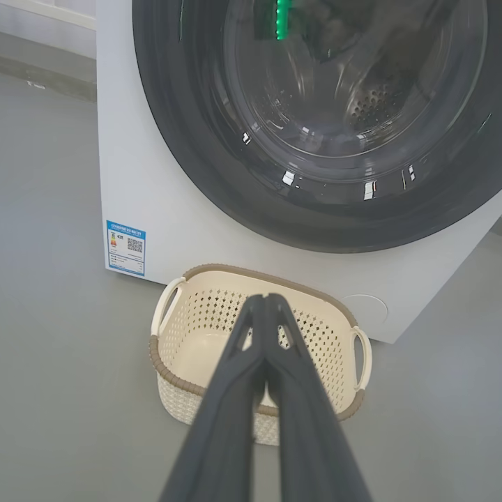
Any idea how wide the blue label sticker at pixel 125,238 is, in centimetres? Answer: 6.5 centimetres
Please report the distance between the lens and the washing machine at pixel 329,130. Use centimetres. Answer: 45.7 centimetres
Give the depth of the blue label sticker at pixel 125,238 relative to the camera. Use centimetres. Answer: 54.9 centimetres
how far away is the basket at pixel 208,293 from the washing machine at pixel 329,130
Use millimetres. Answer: 305 millimetres
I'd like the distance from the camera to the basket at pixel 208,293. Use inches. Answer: 21.3 inches
